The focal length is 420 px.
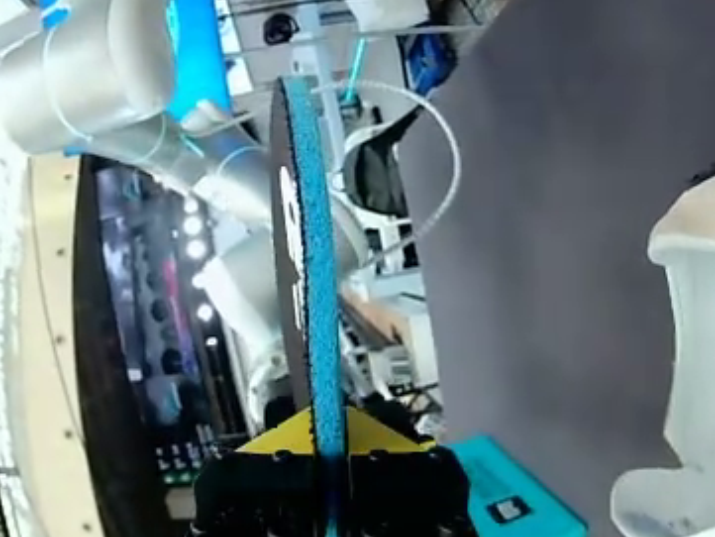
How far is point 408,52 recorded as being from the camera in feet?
7.595

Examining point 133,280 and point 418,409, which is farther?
point 133,280

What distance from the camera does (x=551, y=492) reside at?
502 millimetres

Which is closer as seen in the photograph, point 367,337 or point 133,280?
point 367,337

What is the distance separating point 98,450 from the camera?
497.3 centimetres

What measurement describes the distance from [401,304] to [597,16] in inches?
103.44

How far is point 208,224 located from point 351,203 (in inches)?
194.78

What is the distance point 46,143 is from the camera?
29.4 centimetres

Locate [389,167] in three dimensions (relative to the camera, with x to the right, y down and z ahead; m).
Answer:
(0.125, -0.390, 1.589)

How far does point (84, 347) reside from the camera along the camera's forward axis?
5139 millimetres

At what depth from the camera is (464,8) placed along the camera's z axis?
1683mm

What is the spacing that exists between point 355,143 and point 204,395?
596.0 cm

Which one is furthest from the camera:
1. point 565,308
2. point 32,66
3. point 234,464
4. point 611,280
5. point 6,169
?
point 6,169

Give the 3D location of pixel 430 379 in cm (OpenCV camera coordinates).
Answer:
(47.2, 71.2, 260.0)

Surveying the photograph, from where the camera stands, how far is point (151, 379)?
6.198 meters

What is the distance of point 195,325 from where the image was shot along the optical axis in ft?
20.549

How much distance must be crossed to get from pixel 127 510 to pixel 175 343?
3.059 m

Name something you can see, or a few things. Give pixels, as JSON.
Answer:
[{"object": "insole", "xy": [309, 256]}]
